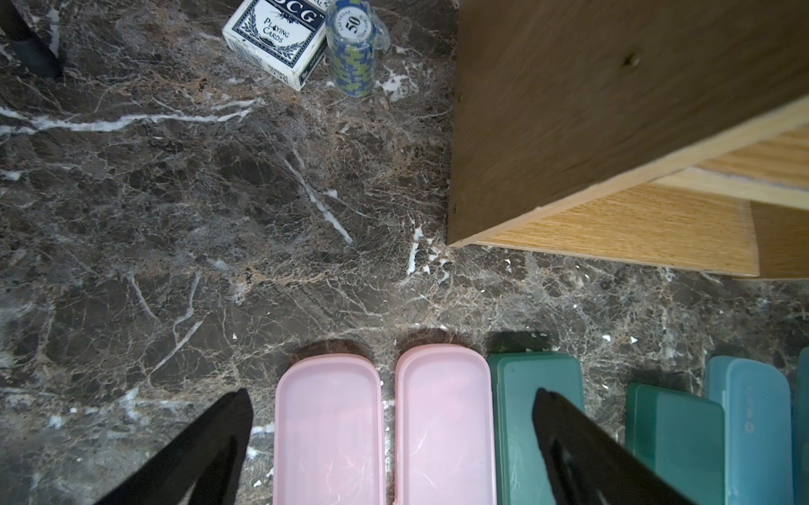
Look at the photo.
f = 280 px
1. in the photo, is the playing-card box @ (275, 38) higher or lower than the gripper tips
higher
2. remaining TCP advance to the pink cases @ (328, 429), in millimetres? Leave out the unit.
60
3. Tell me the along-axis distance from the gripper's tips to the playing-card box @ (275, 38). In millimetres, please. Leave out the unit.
216
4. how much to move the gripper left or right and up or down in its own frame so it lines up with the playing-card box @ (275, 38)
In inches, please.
left by 3.9 and up by 4.9
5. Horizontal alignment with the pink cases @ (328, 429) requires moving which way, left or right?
left
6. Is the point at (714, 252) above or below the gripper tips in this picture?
above
